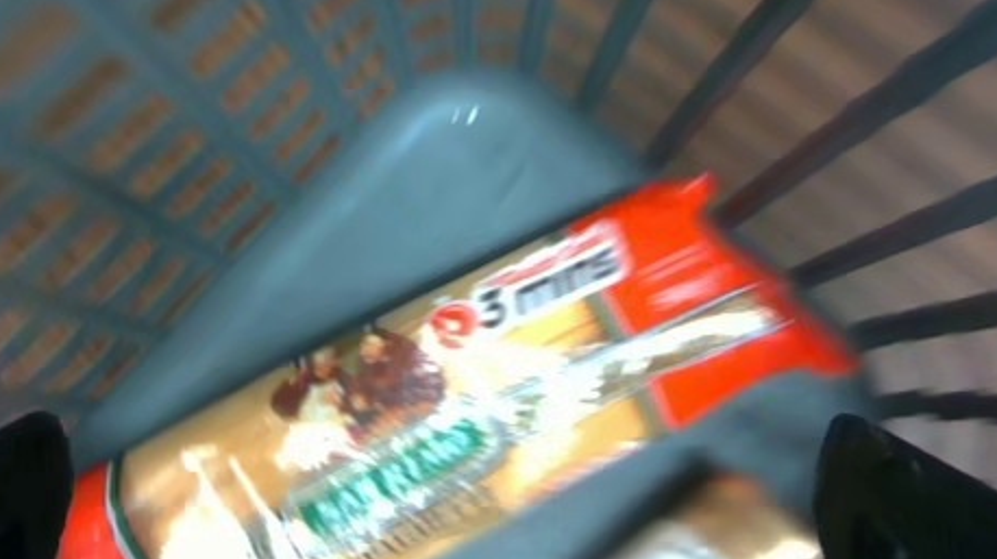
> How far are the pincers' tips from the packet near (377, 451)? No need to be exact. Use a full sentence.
From the fingertips, the distance to the packet near (377, 451) comes to 155 mm.
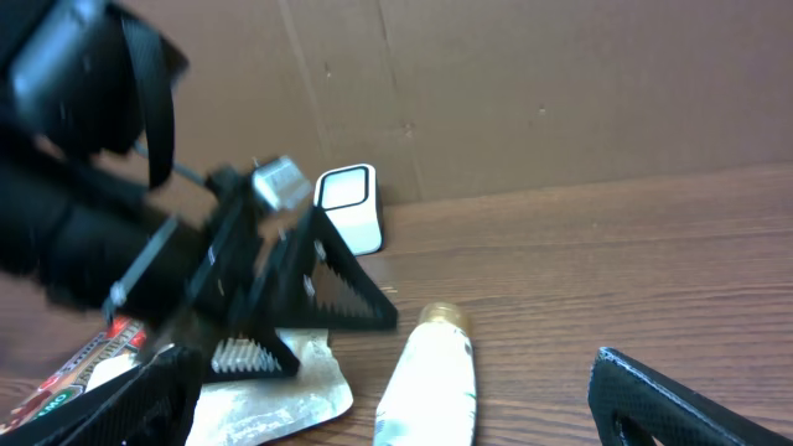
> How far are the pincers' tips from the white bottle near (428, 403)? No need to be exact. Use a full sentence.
From the fingertips, the distance to the white bottle near (428, 403) comes to 170 mm.
